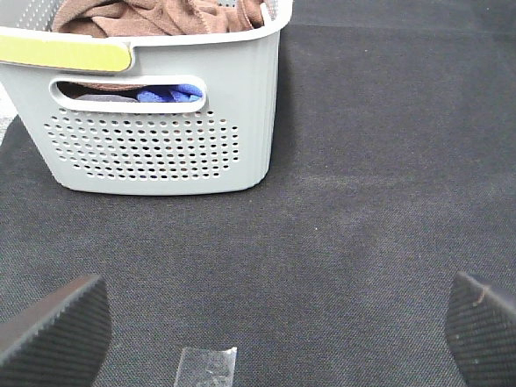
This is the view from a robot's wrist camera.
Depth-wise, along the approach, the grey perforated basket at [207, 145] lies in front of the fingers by 0.292 m.
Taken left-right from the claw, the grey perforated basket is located 0.063 m to the left.
